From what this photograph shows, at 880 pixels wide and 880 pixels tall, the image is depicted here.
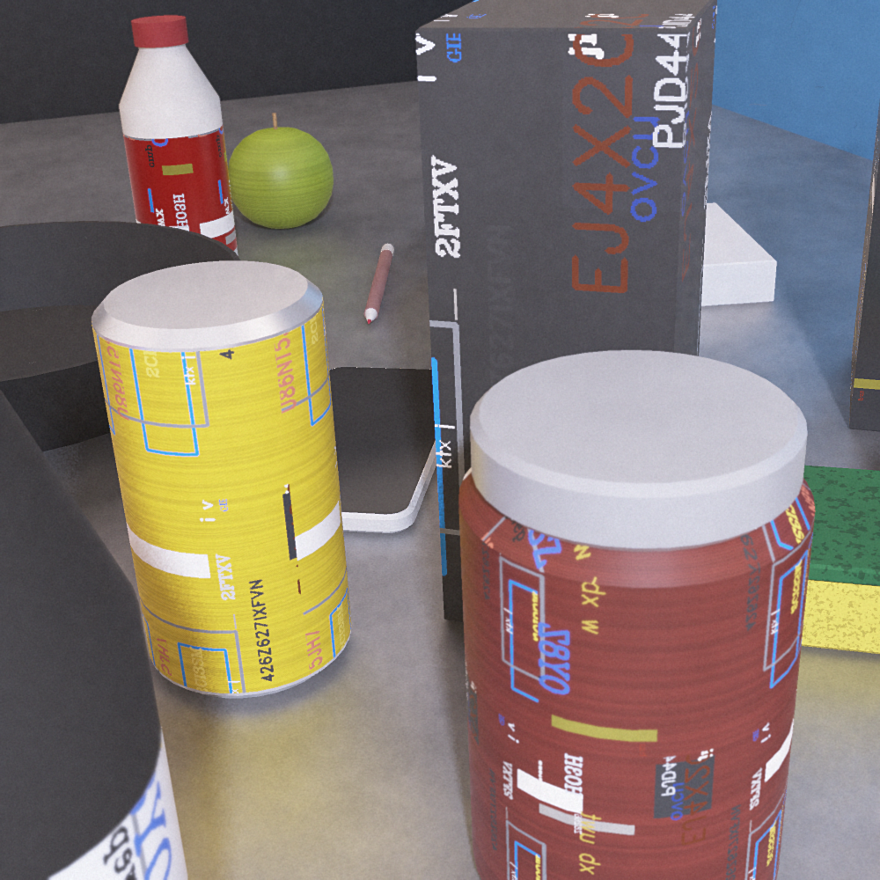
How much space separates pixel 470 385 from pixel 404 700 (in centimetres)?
9.8

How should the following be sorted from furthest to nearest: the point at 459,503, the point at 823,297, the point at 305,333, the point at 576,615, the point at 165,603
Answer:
the point at 823,297 → the point at 165,603 → the point at 305,333 → the point at 459,503 → the point at 576,615

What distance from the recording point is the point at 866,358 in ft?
1.71

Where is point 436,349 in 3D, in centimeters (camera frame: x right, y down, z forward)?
(-0.1, -2.7, 37.8)

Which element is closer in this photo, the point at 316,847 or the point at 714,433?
the point at 714,433

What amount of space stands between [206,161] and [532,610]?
0.53m

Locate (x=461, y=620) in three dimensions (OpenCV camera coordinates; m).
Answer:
(0.007, 0.060, 0.419)

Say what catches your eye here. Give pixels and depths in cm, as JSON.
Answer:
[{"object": "bottle", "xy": [175, 135], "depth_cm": 70.3}, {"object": "can", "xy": [228, 473], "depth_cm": 35.0}]

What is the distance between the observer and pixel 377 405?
1.841 feet

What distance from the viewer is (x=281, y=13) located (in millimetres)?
1242

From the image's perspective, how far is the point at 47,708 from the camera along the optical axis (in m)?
0.16

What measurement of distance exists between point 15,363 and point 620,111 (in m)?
0.41

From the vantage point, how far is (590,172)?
340mm

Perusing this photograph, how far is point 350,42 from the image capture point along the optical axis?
1.27m

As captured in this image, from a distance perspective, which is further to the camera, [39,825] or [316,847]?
[316,847]

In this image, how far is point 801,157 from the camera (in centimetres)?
95.9

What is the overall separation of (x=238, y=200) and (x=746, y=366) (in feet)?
1.23

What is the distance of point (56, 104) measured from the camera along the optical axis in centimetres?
121.0
